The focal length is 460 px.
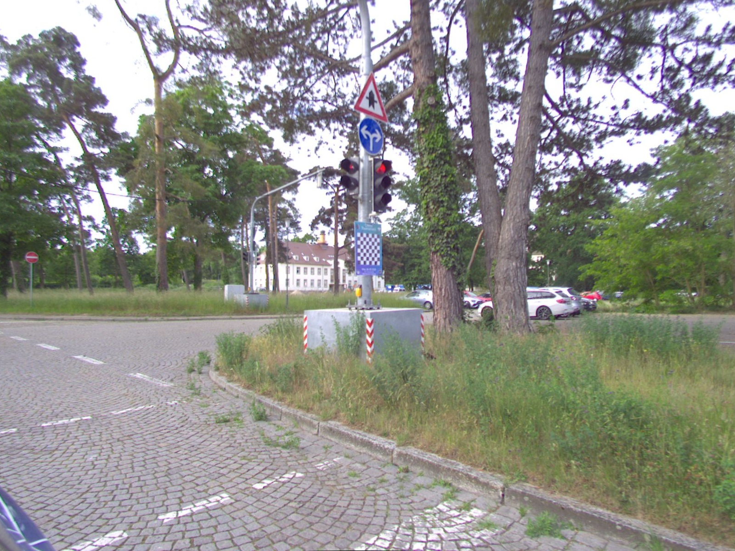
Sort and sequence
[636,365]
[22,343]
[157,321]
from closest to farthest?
[636,365]
[22,343]
[157,321]

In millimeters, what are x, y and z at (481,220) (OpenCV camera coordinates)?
(2622, -1232, 10547)

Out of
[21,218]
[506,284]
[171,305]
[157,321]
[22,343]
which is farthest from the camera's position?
[21,218]

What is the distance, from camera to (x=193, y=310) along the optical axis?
24.9 meters

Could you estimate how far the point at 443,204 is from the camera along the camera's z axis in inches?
391

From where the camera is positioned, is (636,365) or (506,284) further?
(506,284)

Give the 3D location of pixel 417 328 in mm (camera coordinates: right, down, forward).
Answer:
(804, 832, 7400)

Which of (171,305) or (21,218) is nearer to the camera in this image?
(171,305)

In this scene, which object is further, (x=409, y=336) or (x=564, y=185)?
(x=564, y=185)

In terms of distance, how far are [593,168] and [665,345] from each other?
8330 millimetres

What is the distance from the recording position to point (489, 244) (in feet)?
33.9

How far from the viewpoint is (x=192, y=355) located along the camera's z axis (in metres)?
10.6

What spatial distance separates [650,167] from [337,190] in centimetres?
2938

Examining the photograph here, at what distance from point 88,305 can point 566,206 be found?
77.3 feet

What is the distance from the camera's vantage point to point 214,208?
3717 cm

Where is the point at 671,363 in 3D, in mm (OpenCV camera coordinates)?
(3657, 1027, 5536)

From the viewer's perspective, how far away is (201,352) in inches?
435

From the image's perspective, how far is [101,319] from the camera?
77.4 ft

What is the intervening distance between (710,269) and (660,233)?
3.18 metres

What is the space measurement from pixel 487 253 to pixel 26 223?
91.1 ft

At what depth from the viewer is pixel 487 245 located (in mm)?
10390

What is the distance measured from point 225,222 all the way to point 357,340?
32.7m

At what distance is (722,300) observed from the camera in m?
26.2
